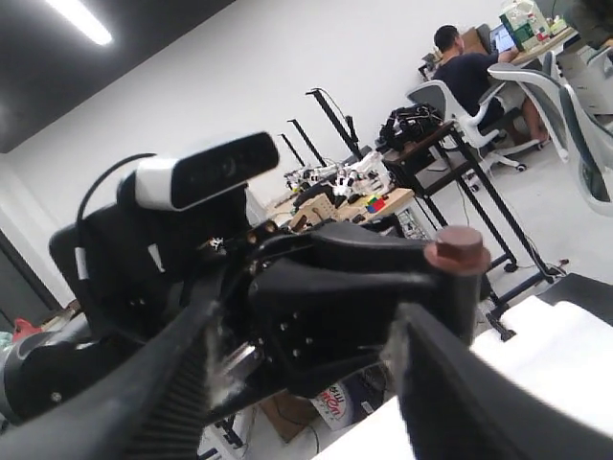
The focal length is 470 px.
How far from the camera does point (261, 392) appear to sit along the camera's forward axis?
18.2 centimetres

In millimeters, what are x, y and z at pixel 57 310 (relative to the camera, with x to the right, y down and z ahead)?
(-2358, 955, 4492)

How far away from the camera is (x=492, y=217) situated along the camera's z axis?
2.929m

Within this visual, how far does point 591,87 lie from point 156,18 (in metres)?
3.887

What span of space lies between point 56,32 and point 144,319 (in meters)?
5.013

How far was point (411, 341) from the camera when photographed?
0.105 meters

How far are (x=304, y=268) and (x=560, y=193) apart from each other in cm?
305.5

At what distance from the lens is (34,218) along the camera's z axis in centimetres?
483.1

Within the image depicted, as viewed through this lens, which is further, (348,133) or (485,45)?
(485,45)

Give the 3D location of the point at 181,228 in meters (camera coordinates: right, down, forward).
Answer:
(-0.056, 0.009, 0.208)

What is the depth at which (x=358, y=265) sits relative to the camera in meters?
0.191

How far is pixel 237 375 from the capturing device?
178 millimetres

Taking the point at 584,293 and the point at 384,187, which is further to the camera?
the point at 384,187

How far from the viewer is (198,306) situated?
114 millimetres

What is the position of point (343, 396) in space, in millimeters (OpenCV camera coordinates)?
(162, 843, 2131)

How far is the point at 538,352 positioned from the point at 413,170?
5.071 feet

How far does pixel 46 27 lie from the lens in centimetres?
429.1

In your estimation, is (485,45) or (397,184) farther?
(485,45)

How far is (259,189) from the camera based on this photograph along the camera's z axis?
16.267ft

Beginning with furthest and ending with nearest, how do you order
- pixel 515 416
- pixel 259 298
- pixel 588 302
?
pixel 588 302 → pixel 259 298 → pixel 515 416

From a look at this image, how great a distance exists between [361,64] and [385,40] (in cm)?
33.2

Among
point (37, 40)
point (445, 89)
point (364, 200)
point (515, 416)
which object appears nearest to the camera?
point (515, 416)

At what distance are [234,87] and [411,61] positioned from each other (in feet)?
5.966
